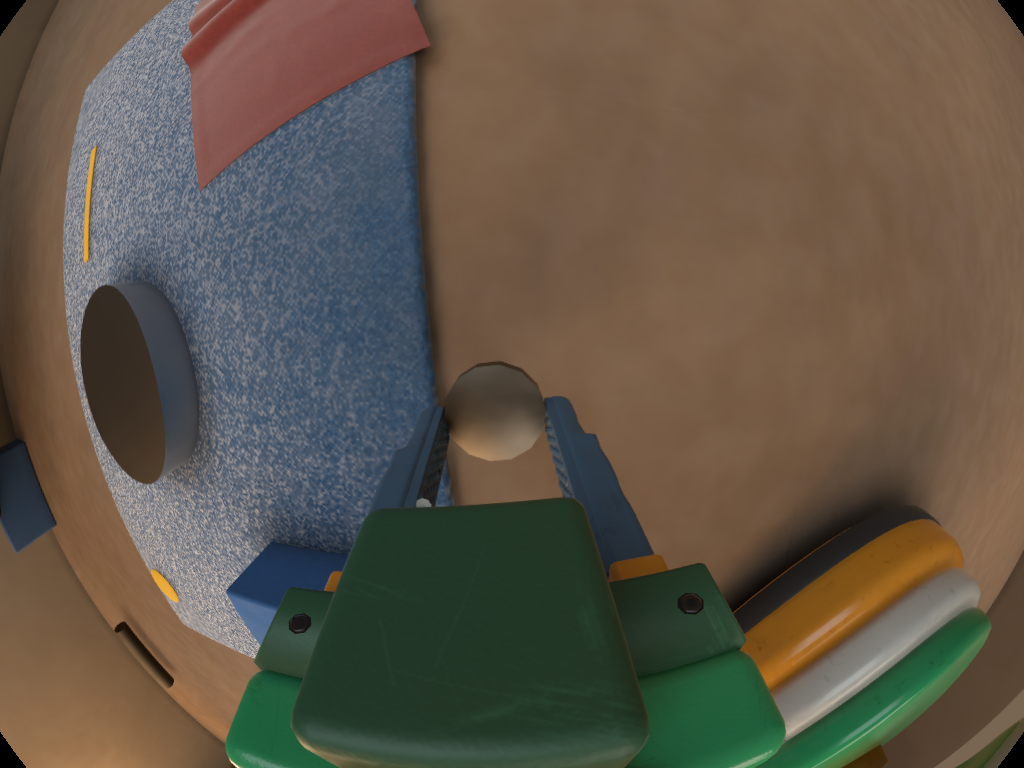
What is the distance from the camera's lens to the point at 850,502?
24.9 centimetres

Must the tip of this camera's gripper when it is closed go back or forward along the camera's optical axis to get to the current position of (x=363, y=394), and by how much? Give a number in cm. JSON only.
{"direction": "forward", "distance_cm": 7.0}

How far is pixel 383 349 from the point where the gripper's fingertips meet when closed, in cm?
10.3

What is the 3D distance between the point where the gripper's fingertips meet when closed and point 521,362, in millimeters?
78

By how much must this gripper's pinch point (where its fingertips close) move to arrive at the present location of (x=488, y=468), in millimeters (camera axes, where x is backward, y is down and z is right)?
(-92, 44, -9)

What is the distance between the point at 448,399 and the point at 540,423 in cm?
4.1

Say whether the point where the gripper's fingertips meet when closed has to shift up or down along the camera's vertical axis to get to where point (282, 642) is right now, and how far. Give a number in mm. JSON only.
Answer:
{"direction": "down", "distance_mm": 29}

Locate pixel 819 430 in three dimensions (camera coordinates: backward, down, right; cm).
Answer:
(-23.4, 3.9, 25.5)

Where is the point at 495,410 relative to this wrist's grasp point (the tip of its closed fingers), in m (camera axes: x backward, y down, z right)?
(0.013, -0.005, 0.000)

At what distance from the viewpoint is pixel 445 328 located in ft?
0.775

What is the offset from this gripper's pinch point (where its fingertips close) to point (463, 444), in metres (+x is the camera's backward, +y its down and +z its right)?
(0.006, 0.011, -0.014)

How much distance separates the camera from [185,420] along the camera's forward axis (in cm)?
23.9

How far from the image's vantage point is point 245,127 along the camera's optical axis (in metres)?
0.189

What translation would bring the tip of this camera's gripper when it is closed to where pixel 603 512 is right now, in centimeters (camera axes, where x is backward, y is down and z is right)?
(7.9, 1.7, 3.0)

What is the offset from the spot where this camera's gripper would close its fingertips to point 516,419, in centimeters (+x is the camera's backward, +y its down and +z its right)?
(1.1, -0.1, 0.9)

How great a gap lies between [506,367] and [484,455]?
41 mm

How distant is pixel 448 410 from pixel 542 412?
0.132 ft

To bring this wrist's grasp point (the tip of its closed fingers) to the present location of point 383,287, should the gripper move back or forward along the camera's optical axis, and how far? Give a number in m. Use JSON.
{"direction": "forward", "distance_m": 0.050}

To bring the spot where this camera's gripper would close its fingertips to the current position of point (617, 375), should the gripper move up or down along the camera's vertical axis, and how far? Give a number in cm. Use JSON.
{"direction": "up", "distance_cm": 2.1}

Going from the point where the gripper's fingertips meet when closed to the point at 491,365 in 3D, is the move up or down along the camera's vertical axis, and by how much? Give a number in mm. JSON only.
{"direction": "up", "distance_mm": 23}
